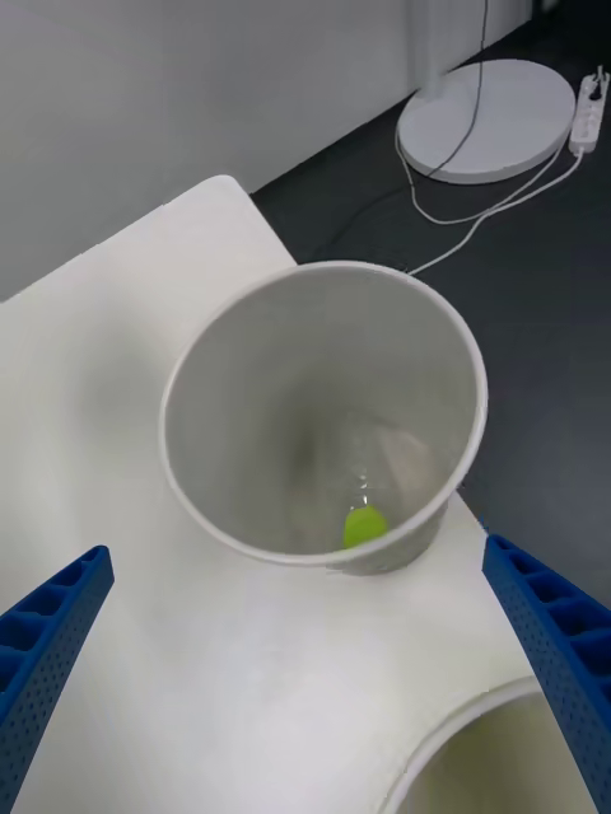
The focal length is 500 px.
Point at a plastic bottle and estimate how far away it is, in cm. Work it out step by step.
Position in the image: (363, 515)
Endpoints: (349, 480), (393, 481)
Size in pixels = √((393 - 349)² + (481 - 480)²) = 44 px
Physical size ≈ 4.5 cm
Depth = focal length × physical size / size in pixels = 500 × 4.5 / 44 = 51.1 cm
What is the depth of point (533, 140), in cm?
156.7
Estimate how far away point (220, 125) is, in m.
1.606
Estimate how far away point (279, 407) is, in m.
0.457
